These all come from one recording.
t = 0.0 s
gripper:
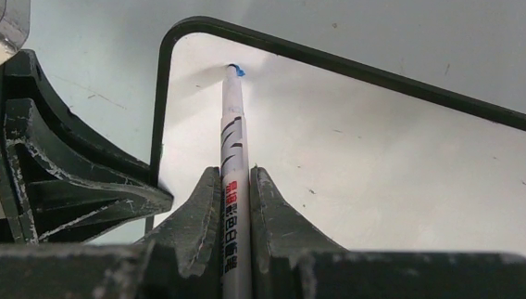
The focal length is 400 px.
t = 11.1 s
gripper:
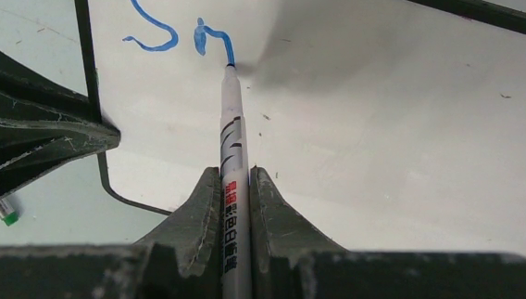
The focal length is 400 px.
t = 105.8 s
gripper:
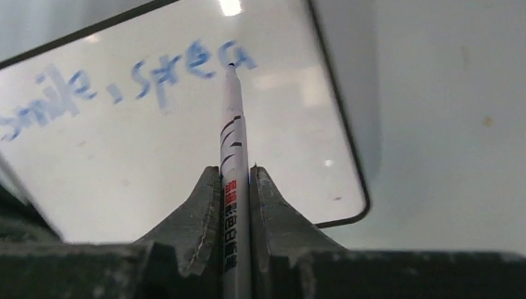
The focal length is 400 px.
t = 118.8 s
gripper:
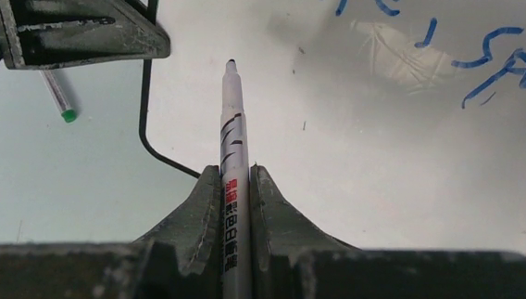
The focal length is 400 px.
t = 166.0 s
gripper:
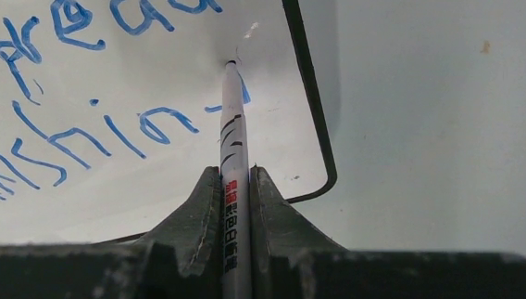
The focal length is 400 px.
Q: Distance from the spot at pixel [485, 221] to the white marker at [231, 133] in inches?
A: 8.5 inches
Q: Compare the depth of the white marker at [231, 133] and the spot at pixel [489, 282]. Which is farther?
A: the white marker at [231, 133]
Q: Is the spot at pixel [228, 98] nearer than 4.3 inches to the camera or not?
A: nope
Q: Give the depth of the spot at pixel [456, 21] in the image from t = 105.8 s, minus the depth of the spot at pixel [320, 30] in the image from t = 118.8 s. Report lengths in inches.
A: 6.6 inches
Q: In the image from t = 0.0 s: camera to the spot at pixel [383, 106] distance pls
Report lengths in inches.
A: 7.2 inches
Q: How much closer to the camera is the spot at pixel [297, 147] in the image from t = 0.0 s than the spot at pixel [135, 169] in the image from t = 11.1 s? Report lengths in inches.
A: 1.9 inches
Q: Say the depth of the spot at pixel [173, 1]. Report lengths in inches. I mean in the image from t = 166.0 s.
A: 5.6 inches
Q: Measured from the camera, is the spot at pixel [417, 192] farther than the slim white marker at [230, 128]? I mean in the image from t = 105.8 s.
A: yep
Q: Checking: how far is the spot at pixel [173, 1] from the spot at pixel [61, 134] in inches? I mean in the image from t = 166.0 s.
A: 3.7 inches
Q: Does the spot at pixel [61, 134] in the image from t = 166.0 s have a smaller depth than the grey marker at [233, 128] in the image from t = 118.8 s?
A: nope
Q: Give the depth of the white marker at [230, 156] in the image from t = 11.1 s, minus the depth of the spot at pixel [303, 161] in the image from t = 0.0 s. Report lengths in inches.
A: -3.2 inches
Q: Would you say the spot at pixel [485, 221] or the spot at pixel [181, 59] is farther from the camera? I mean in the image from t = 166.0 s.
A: the spot at pixel [485, 221]
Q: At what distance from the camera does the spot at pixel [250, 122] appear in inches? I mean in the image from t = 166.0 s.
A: 7.7 inches
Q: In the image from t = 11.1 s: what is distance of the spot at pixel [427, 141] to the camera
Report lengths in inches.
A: 7.8 inches
